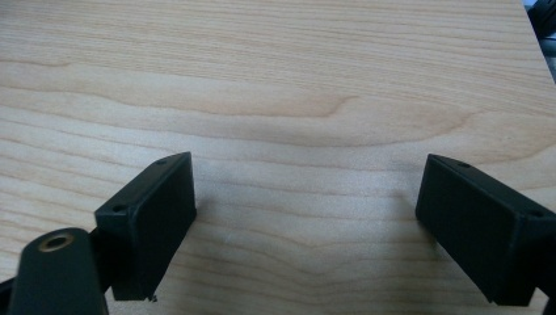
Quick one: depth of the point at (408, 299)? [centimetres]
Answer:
8.9 centimetres.
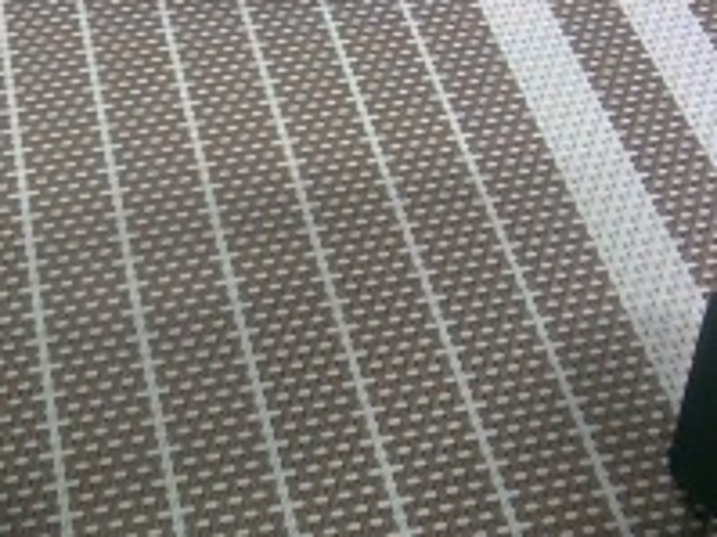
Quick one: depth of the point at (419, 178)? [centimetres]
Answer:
11.7 centimetres.
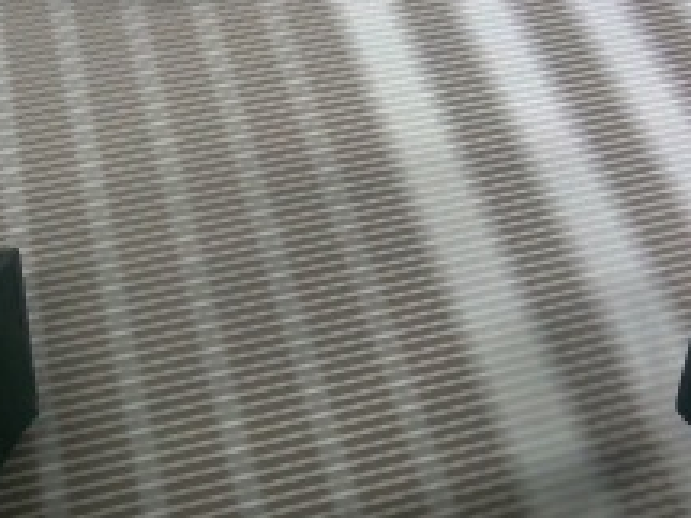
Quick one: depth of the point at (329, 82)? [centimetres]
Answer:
12.7 centimetres.
